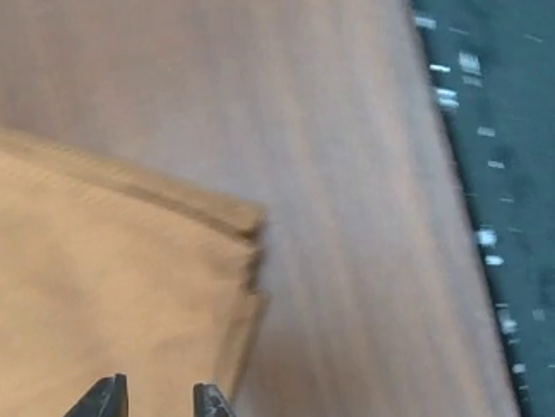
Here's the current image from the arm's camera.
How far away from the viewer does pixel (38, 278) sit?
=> about 8.7 in
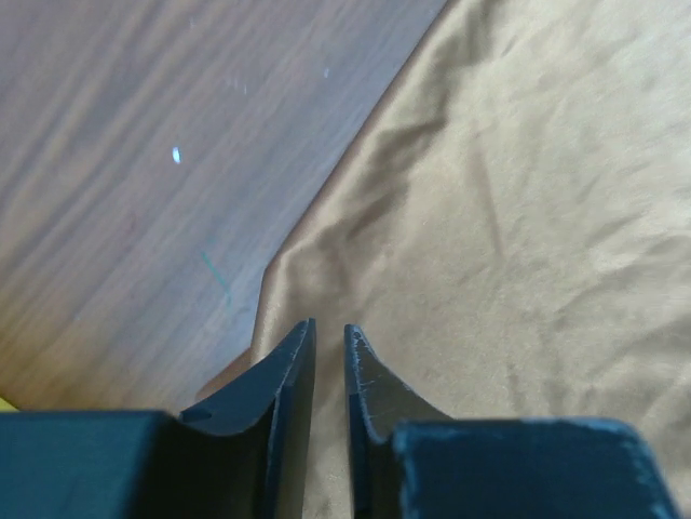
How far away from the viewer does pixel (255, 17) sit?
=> about 8.3 in
